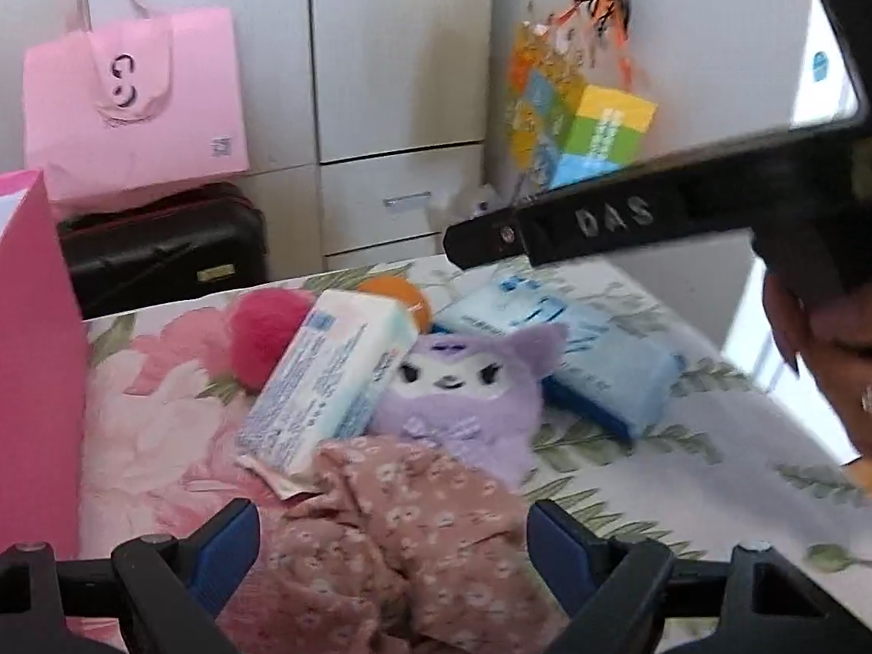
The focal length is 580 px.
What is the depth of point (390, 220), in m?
1.09
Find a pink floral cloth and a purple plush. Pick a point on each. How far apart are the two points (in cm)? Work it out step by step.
Pink floral cloth: pixel (404, 565), depth ≈ 16.6 cm
Purple plush: pixel (464, 395), depth ≈ 21.8 cm
Difference in the image plane ≈ 5.5 cm
Depth difference = 21.8 − 16.6 = 5.2 cm
Straight-line distance = √(difference in the image plane² + depth difference²) = √(5.5² + 5.2²) = 7.6 cm
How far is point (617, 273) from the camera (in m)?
0.38
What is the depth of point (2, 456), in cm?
14.3
